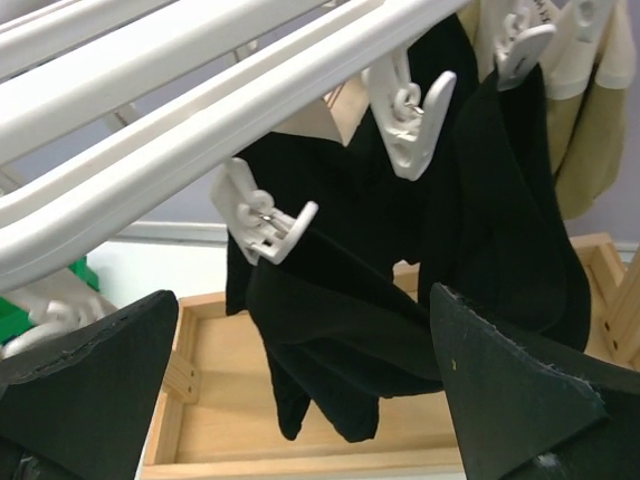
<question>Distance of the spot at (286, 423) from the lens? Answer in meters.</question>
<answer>0.278 meters</answer>
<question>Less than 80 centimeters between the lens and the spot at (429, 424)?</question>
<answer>Yes</answer>
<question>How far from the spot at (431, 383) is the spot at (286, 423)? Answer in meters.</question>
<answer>0.105 meters</answer>
